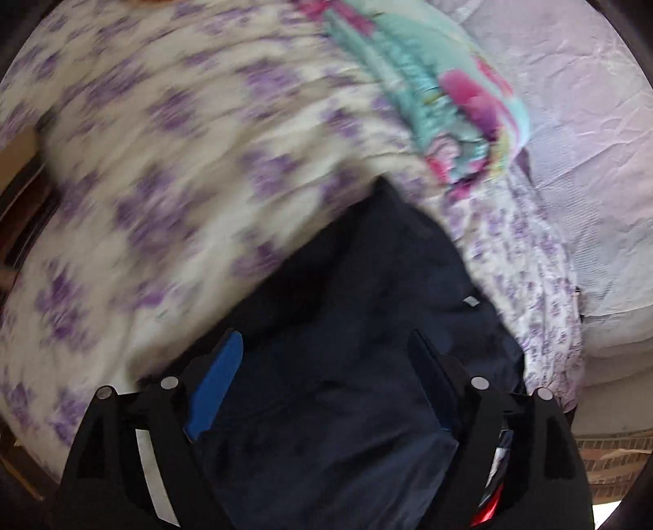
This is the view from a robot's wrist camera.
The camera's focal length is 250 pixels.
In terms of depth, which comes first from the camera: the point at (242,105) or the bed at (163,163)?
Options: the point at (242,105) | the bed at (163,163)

the bed at (163,163)

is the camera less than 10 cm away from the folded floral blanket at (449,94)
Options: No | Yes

No

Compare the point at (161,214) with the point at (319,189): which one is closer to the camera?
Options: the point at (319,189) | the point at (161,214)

the point at (161,214)

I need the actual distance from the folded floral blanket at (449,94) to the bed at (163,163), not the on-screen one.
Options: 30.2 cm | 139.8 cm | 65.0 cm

30.2 cm

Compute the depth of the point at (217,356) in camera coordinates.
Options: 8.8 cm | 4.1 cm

8.8 cm

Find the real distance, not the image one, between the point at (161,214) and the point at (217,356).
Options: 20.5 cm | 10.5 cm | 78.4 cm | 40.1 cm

10.5 cm

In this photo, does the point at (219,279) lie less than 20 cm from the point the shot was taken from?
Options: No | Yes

Yes

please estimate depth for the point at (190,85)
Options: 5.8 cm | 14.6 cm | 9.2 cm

14.6 cm

